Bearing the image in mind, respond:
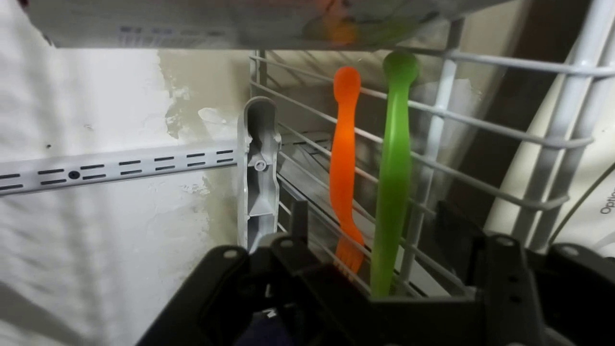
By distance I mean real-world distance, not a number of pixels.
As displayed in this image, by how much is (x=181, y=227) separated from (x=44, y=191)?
133 millimetres

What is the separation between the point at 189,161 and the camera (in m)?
0.379

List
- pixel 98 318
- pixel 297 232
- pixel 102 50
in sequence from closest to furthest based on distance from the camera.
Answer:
pixel 297 232 < pixel 102 50 < pixel 98 318

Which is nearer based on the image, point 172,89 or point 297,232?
point 297,232

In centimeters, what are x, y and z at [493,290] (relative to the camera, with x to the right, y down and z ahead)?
(4.7, 3.0, 9.0)

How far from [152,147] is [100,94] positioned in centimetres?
6.7

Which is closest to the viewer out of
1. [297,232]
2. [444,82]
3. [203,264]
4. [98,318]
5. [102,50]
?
[203,264]

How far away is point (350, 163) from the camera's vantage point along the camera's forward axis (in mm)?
213

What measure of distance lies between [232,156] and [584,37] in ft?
1.101

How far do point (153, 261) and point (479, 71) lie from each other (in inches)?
20.79

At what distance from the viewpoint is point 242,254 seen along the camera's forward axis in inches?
4.47

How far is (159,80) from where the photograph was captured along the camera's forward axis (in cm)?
34.5

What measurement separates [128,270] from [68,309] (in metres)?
0.068

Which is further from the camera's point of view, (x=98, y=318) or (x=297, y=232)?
(x=98, y=318)

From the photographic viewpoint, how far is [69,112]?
31.8 cm

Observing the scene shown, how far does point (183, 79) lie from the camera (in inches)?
13.98

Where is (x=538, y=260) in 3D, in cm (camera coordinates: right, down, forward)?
(7.7, 2.9, 11.9)

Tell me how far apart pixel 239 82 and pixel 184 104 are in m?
0.063

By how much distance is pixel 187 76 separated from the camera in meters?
0.356

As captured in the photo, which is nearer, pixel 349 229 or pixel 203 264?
pixel 203 264

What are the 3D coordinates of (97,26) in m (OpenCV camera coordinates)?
(-0.063, -0.044, 0.105)

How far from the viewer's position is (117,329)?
1.358 feet

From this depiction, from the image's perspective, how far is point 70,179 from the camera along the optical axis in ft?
1.085
